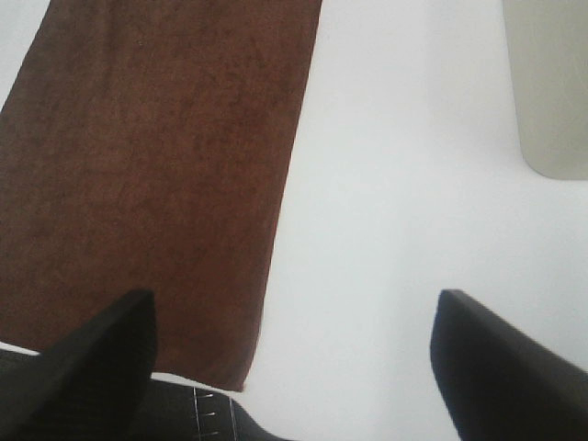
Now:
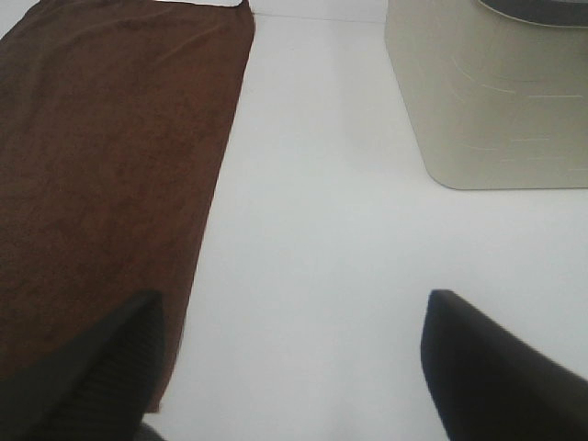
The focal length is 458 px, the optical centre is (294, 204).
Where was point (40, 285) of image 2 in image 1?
[138, 266]
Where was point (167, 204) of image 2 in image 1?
[243, 185]
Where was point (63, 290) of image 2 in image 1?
[158, 273]
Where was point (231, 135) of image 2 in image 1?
[304, 100]
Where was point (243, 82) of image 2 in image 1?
[318, 24]
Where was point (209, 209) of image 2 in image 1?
[282, 193]
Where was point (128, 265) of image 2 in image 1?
[211, 251]
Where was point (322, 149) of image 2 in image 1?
[401, 119]
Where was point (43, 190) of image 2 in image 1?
[129, 165]
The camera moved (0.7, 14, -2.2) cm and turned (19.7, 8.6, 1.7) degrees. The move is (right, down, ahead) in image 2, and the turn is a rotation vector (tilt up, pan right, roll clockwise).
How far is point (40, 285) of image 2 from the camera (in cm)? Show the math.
Match in image 1: (138, 266)
Lens distortion: small
Corrected for the turn = (138, 266) rotated by (-19.7, -8.6, -1.7) degrees = (35, 460)
Disparity in y = 460 - 285 = 175 px
Pixels from centre = 460 - 204 = 256 px
Depth = (focal length * move down - pixels from centre * move ahead) / disparity = (458 * 14 - 256 * (-2.2)) / 175 = (6412 - (-563.2)) / 175 = 6975.2 / 175 = 39.9 cm
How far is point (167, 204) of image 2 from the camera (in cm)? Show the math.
Match in image 1: (243, 185)
Lens distortion: small
Corrected for the turn = (243, 185) rotated by (-19.7, -8.6, -1.7) degrees = (169, 352)
Disparity in y = 352 - 204 = 148 px
Pixels from centre = 352 - 204 = 148 px
Depth = (focal length * move down - pixels from centre * move ahead) / disparity = (458 * 14 - 148 * (-2.2)) / 148 = (6412 - (-325.6)) / 148 = 6737.6 / 148 = 45.5 cm
